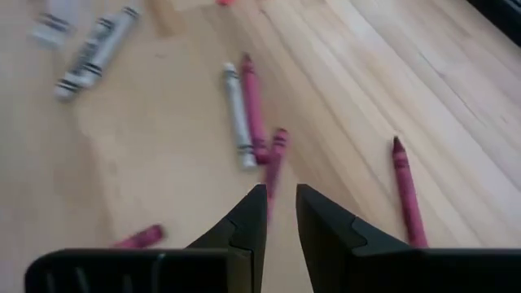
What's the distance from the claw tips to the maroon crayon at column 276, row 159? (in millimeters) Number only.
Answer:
62
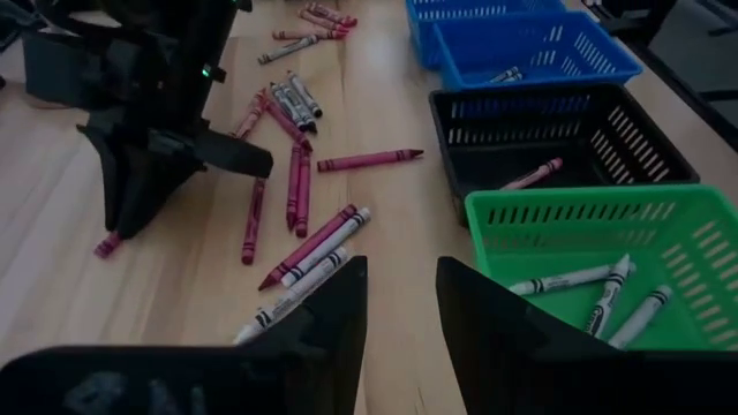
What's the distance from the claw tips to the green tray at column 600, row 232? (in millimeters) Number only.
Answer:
200
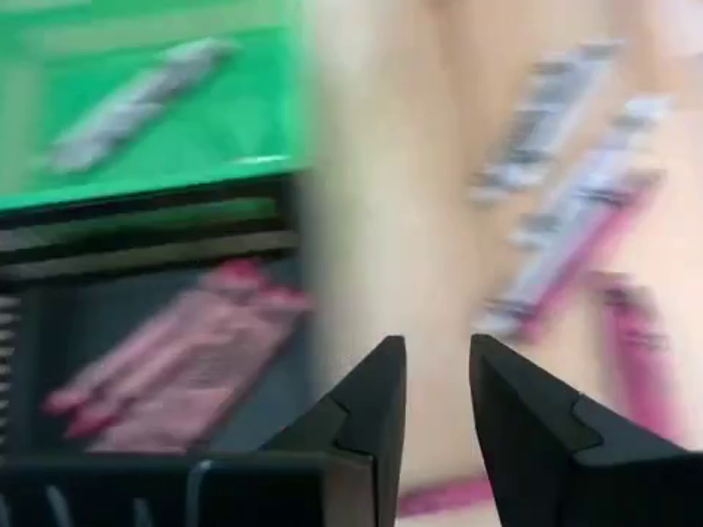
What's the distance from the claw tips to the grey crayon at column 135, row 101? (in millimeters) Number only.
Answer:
192
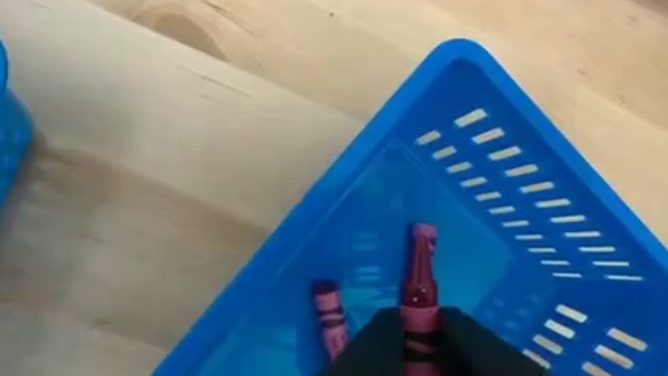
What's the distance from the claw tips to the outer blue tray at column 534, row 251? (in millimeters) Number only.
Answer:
86
